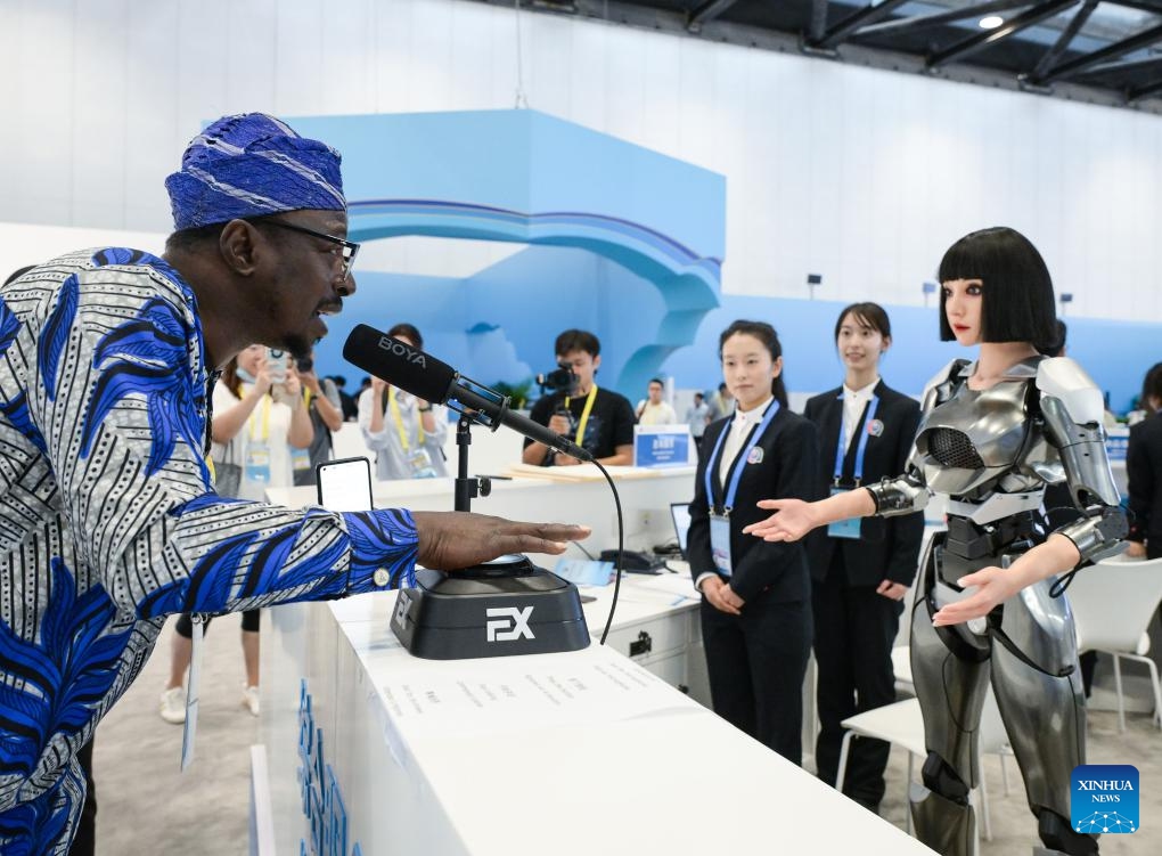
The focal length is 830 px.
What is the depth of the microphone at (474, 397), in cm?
108.0
